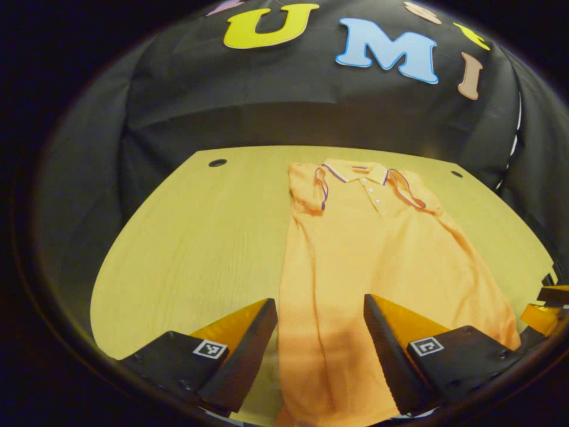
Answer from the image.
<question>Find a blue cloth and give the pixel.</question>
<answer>I don't see the blue cloth anywhere in the frame.</answer>
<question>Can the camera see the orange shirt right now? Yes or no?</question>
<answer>yes</answer>
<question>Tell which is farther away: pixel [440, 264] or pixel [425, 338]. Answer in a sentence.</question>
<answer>Pixel [440, 264] is the more distant one.</answer>
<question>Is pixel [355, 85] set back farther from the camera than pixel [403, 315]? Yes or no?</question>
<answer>yes</answer>
